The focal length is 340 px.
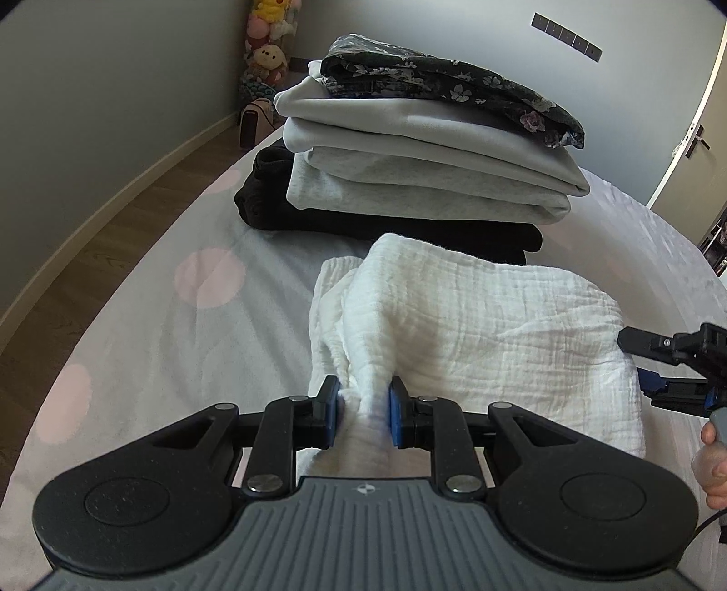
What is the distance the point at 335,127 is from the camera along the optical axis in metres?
0.226

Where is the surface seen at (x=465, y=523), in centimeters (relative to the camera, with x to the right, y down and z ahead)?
(1.8, 3.9, 4.8)

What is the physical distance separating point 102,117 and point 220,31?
75.2cm

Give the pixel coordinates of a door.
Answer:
[695, 135]

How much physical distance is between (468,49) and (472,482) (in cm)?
188.0

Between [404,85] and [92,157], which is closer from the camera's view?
[404,85]

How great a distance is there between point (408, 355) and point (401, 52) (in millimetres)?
364

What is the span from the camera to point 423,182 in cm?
26.3

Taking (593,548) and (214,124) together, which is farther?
(214,124)

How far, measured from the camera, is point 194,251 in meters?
0.290

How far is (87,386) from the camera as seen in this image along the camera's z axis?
0.181m

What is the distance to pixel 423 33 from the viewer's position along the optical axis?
1285 mm

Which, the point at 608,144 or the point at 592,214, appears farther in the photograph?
the point at 608,144

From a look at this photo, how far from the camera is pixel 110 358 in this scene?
20.1cm

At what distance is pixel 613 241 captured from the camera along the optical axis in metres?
0.563

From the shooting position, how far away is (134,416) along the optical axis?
0.587 feet

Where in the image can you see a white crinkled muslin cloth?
[477,308]

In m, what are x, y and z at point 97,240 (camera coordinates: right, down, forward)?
(-0.899, -0.211, 0.860)

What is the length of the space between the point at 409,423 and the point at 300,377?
0.478 feet

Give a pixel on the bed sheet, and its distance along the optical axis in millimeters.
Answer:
[158,318], 234 millimeters
